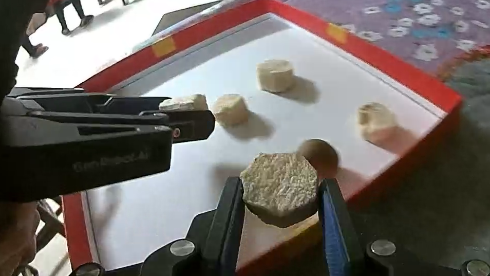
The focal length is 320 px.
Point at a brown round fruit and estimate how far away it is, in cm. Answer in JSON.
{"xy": [319, 154], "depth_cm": 17.9}
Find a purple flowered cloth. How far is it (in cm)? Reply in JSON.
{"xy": [425, 3], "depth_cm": 33.7}
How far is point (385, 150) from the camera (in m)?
0.197
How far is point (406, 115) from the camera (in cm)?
21.5
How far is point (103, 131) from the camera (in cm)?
10.6
